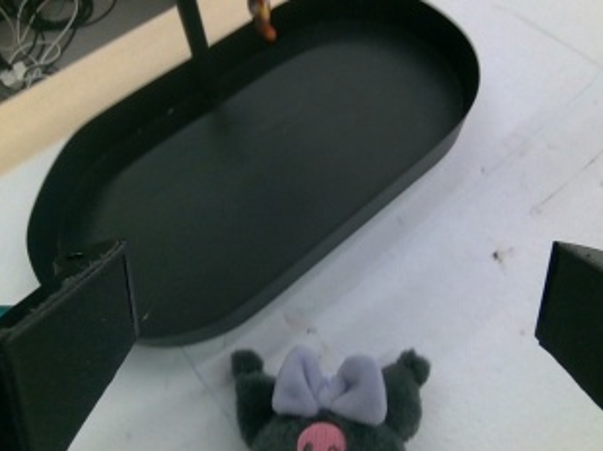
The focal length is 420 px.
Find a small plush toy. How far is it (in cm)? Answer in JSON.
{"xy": [318, 420], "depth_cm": 16.9}
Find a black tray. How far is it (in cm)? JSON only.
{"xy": [238, 166], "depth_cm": 27.3}
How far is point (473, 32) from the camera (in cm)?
31.4
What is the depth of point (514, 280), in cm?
23.4
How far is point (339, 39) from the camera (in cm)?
31.5
